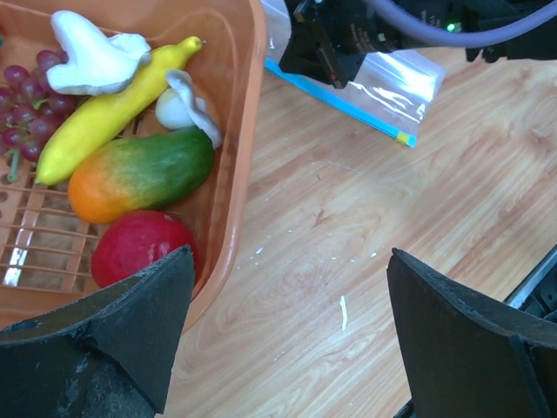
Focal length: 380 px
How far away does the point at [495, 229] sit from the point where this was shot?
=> 45.2 centimetres
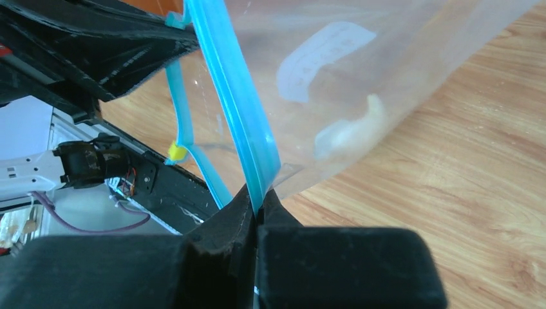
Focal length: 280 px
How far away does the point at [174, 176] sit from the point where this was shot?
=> 55.5 centimetres
